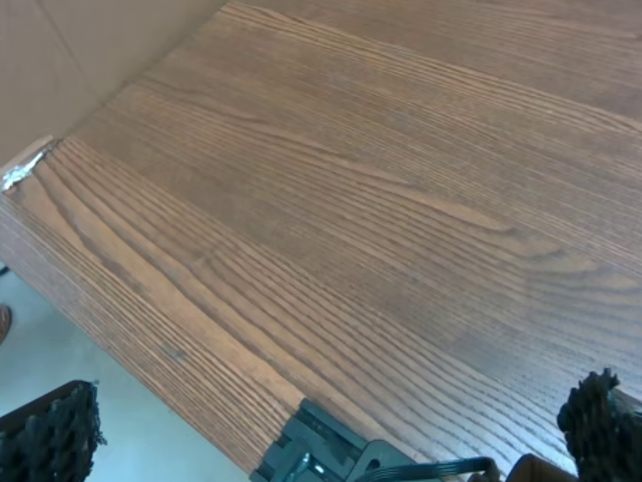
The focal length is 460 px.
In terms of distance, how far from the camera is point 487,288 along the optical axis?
34.8 cm

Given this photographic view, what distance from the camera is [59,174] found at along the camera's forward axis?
1.582 feet

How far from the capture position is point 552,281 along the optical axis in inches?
13.51

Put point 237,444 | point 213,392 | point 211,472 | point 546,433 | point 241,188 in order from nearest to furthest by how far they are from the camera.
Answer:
point 546,433 < point 237,444 < point 213,392 < point 241,188 < point 211,472

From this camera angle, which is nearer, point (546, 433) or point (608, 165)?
point (546, 433)

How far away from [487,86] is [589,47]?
118mm

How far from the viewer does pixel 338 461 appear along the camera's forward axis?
0.278 m

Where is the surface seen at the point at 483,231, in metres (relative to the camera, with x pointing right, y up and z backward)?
(0.133, 0.007, -0.374)

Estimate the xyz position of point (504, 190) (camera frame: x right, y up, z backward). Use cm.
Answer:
(15.7, 4.3, -39.1)

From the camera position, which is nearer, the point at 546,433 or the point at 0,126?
the point at 546,433

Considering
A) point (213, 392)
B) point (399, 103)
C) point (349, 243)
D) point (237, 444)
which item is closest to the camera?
point (237, 444)

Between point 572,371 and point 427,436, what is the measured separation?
0.108 m

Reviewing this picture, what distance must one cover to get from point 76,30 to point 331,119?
0.283 m

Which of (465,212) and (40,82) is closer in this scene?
(465,212)

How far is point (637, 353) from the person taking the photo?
1.011 feet

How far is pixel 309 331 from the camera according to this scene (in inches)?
13.74

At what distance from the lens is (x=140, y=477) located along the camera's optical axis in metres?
1.117

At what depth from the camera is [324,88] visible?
1.617ft

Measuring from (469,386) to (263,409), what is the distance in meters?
0.144

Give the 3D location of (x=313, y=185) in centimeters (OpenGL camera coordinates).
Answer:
(-0.7, 5.1, -42.5)

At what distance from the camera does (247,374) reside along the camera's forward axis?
33.8 cm

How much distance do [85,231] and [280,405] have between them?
0.848ft

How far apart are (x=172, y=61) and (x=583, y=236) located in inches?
19.16
